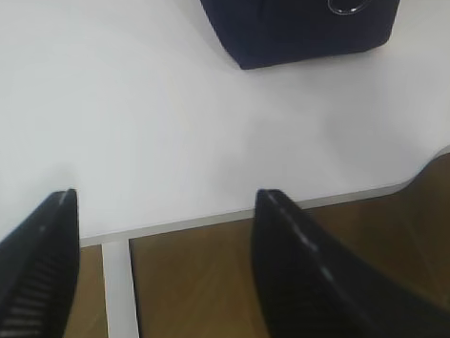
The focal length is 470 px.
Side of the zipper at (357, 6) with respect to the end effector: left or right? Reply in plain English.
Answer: To line up with the zipper at (357, 6), the gripper must shift right.
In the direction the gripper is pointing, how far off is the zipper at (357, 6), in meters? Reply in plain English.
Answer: The forward offset of the zipper at (357, 6) from the gripper's fingertips along the gripper's pointing direction is 0.313 m.
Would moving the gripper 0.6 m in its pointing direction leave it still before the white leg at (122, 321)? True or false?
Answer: False
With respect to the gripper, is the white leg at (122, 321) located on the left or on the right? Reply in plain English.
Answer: Measured against the claw, the white leg at (122, 321) lies left.
